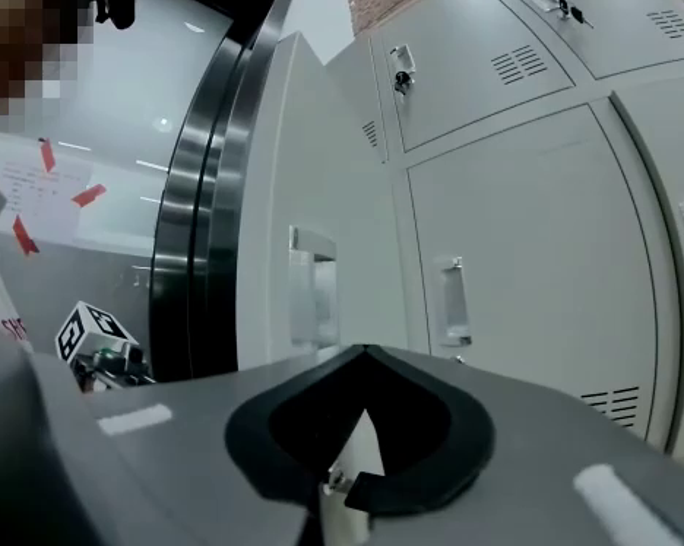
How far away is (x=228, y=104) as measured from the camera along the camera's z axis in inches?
24.02

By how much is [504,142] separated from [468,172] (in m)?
0.062

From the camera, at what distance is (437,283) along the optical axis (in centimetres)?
26.6

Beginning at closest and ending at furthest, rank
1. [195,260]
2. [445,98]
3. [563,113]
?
[563,113] → [445,98] → [195,260]

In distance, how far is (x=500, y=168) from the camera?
7.99 inches

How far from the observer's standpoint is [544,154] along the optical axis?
0.534 ft

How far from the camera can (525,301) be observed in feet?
0.625

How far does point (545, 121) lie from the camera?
0.154 meters

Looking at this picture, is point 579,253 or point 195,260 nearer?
point 579,253

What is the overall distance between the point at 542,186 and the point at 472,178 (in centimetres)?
8.6

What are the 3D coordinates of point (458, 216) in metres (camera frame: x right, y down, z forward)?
(0.145, -0.068, 0.246)

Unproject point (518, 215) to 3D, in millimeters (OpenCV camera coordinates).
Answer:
(195, -60, 193)

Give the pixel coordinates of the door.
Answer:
(323,248)

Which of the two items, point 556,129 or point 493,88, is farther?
point 493,88

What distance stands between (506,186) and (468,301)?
5.76 inches

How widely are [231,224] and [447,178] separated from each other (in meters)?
0.455

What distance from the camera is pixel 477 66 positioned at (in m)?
0.203

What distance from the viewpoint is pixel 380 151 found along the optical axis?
1.110 ft
